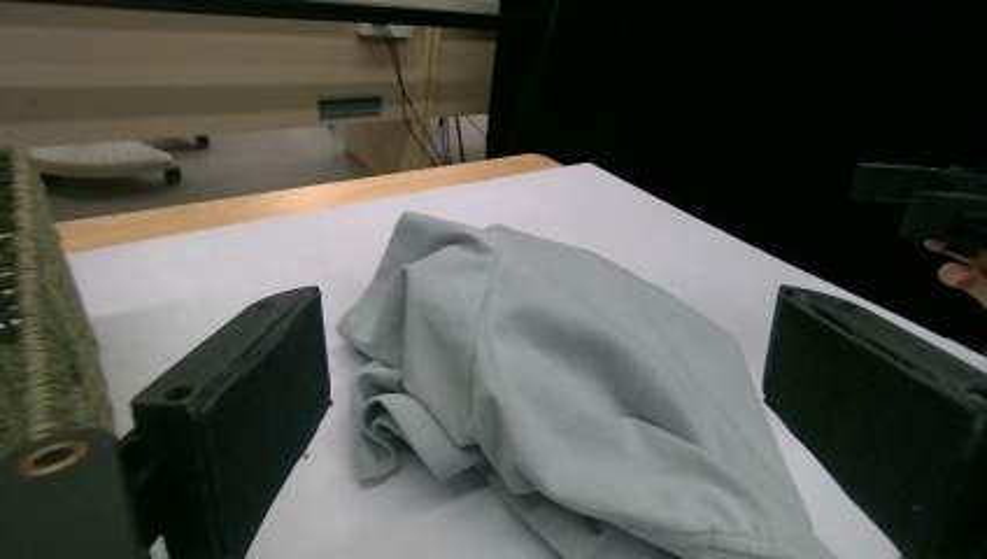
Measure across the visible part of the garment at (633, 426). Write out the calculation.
Real size ≈ 27.8 cm
Opposite edges: (348, 314), (796, 491)
Size in pixels = √((796 − 348)² + (491 − 314)²) = 482 px
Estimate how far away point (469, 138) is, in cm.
205.9
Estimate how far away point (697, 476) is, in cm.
22.9
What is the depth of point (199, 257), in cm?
40.5
